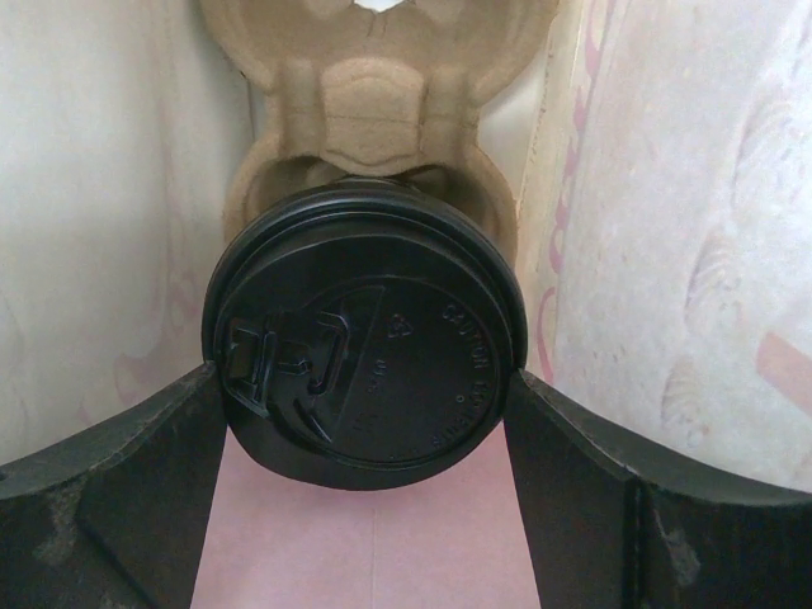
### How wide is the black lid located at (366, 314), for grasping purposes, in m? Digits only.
0.078

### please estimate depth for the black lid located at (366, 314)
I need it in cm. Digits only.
13.5

